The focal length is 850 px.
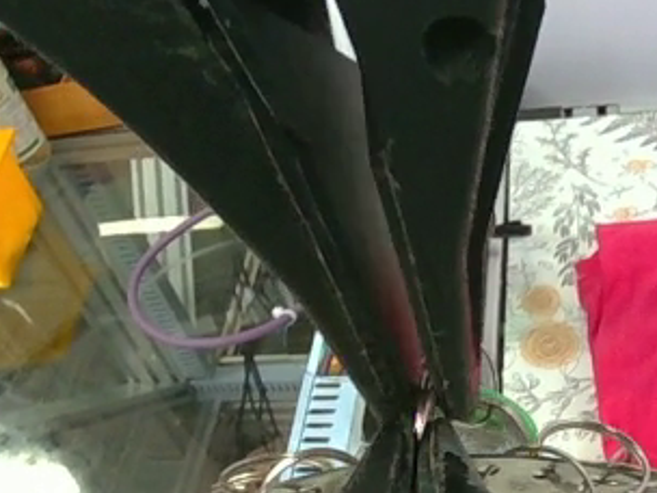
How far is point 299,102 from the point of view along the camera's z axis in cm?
11.2

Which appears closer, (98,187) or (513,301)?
(513,301)

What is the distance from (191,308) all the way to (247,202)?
547mm

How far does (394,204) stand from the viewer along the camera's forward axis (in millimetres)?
110

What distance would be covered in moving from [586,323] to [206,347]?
0.26 meters

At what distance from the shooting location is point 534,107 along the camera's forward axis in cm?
78.6

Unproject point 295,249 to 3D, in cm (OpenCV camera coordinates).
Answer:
(-0.4, 0.1, 11.8)

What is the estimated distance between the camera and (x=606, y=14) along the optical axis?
718 mm

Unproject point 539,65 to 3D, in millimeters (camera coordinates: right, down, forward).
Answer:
(189, -161, 760)

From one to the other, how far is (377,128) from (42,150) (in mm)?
787

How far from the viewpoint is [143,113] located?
10.1 centimetres

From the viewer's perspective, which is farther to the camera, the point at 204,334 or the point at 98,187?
the point at 98,187

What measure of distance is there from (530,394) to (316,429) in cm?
13.8

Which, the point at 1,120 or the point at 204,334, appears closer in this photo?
the point at 204,334

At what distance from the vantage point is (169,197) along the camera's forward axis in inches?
29.98

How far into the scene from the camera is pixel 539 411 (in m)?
0.51

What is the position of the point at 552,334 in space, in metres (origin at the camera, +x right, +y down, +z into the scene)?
(0.149, 0.058, 0.549)

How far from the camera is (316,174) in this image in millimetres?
115

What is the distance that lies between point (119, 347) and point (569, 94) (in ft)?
1.48

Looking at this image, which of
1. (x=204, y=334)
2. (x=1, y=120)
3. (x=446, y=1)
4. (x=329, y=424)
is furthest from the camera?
(x=1, y=120)

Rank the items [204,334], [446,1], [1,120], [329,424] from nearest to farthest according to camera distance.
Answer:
[446,1] → [329,424] → [204,334] → [1,120]

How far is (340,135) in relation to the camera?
12.7 centimetres
